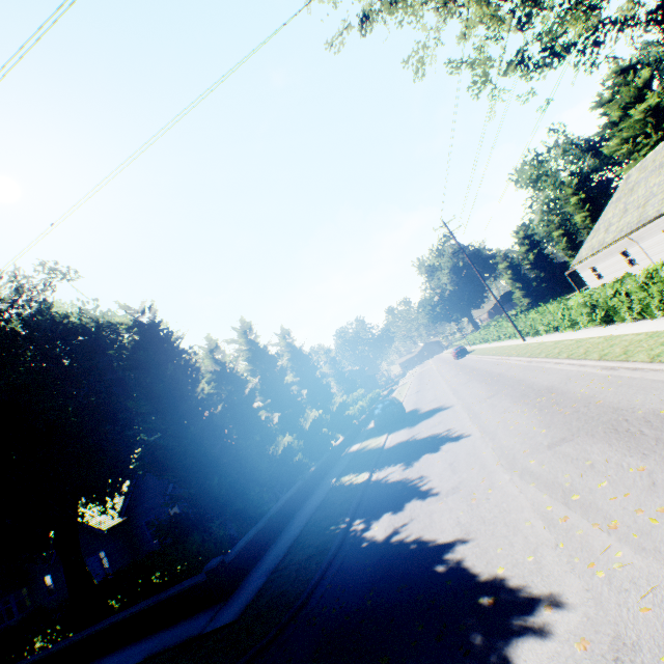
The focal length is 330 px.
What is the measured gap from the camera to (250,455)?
1262 centimetres

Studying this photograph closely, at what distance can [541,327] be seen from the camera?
2314 cm

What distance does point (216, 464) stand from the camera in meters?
12.2

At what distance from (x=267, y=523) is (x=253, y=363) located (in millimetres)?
10654

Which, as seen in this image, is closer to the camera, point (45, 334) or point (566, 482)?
point (566, 482)

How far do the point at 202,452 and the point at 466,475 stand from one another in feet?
29.7

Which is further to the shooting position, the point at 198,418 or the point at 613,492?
the point at 198,418

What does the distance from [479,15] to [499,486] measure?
1987 cm

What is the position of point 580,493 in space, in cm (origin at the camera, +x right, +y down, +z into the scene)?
(394, 256, 526)

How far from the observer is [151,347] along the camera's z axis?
44.2ft

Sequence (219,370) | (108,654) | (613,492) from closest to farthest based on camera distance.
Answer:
(613,492) < (108,654) < (219,370)

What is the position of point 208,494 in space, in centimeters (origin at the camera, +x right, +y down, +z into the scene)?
(-420, 550, 1124)

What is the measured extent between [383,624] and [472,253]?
263 ft

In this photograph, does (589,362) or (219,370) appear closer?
(589,362)

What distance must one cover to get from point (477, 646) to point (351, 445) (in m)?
19.4

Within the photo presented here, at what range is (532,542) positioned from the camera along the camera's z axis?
480cm

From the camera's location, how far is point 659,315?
1171 centimetres

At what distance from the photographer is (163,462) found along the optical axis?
12.0 metres

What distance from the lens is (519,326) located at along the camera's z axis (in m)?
26.8

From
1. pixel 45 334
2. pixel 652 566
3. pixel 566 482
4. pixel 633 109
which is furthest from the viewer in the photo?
pixel 633 109

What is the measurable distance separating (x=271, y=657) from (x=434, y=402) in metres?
18.3

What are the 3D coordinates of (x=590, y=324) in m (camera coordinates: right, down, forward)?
(12.90, -0.39, 16.55)

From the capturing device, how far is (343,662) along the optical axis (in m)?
4.54
